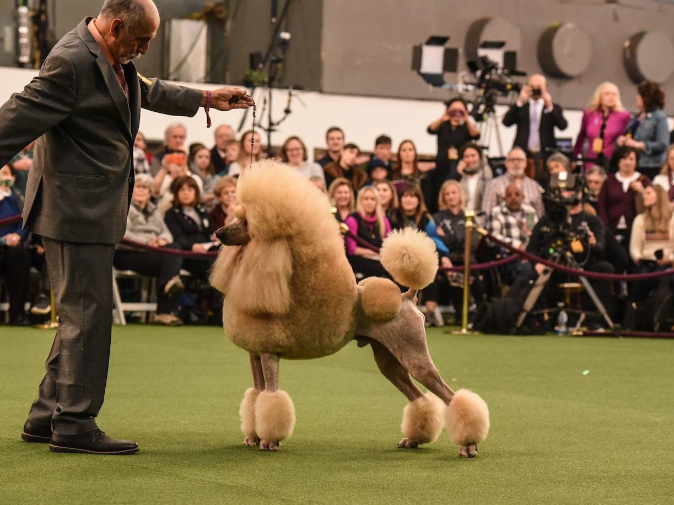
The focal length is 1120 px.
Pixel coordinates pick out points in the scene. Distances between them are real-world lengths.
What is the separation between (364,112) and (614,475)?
12835mm

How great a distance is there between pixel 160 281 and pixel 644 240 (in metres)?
5.15

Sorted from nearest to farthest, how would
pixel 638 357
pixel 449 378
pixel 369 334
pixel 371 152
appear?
pixel 369 334 < pixel 449 378 < pixel 638 357 < pixel 371 152

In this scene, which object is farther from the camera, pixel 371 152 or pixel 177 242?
pixel 371 152

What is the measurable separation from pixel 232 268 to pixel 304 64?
41.2 ft

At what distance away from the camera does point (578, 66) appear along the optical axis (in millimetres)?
18648

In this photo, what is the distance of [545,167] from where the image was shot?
44.1 feet

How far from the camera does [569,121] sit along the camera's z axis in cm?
1825

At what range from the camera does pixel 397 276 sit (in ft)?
15.4

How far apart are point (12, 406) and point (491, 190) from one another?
779 centimetres

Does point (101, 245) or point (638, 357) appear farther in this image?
point (638, 357)

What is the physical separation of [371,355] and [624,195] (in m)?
4.82

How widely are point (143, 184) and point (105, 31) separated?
6.98 meters

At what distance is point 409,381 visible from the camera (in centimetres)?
495

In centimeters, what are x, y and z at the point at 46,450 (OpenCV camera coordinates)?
(-116, 79, 442)

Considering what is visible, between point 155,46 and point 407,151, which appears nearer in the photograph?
point 407,151

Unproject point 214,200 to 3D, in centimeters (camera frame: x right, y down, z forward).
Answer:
(-129, -55, 1174)

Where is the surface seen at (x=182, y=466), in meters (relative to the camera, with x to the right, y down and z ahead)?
(-0.58, 0.80, 4.19)

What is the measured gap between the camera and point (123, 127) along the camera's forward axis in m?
4.42

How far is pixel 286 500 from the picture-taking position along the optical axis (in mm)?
3613

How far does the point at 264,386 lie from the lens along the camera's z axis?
477 centimetres

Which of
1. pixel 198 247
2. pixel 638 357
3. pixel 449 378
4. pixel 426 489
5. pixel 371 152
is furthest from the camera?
pixel 371 152

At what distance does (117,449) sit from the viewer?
4.40 meters
